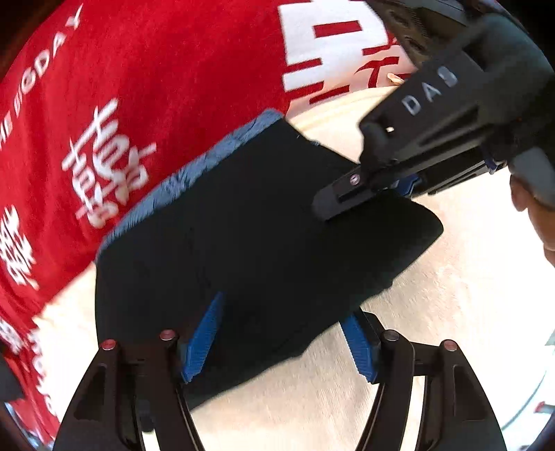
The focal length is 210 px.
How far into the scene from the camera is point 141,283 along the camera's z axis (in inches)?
6.22

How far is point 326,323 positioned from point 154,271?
0.467ft

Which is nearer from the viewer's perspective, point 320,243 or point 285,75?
point 320,243

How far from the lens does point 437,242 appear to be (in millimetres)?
160

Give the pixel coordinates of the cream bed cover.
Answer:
(468, 312)

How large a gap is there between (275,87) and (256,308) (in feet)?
0.776

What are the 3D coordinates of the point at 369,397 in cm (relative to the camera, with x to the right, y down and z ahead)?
(7.5, 13.4, 12.8)

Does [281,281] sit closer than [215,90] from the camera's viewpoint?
Yes

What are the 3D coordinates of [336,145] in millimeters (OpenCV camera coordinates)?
(65, -101, 221)

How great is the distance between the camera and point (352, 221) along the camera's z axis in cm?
11.3

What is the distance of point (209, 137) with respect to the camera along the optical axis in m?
0.232

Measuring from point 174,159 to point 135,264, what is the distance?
0.138 metres

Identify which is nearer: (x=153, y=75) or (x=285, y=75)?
(x=153, y=75)

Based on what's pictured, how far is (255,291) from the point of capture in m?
0.127

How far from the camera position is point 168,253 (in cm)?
16.2

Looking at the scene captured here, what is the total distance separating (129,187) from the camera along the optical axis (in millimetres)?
226

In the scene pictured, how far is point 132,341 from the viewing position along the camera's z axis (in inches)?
5.43

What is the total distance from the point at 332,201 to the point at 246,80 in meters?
0.188
